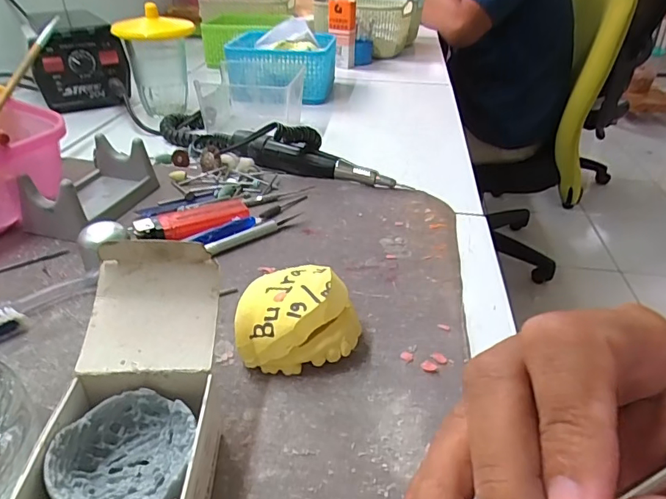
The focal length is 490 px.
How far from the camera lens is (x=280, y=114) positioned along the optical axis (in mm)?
542

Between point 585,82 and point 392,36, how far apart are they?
594 mm

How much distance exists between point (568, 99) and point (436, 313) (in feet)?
3.876

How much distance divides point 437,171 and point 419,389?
888 millimetres

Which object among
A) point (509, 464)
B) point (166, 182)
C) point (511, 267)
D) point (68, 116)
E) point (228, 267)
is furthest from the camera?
point (511, 267)

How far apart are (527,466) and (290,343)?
12.8cm

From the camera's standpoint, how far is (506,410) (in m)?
0.121

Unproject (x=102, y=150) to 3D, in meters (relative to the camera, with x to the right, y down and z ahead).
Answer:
(-0.189, -0.081, 0.394)

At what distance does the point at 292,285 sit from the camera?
241mm

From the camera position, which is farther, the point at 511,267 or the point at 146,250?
the point at 511,267

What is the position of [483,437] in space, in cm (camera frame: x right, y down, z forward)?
(3.7, 4.6, 12.1)

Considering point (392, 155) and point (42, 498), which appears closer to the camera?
point (42, 498)

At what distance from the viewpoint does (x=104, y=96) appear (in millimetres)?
569

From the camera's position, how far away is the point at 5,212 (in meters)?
0.339

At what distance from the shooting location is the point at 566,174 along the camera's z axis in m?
1.306

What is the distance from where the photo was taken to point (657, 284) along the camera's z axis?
5.360 ft

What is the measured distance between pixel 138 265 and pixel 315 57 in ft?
1.462

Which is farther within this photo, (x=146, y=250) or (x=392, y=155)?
(x=392, y=155)

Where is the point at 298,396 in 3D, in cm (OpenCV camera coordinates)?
(-1.6, 6.8, 22.5)

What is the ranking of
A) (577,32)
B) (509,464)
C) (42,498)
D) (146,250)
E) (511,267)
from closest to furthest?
(509,464)
(42,498)
(146,250)
(577,32)
(511,267)

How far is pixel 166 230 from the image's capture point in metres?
0.329

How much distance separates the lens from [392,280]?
0.998 feet

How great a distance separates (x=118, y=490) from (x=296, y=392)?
3.33 inches
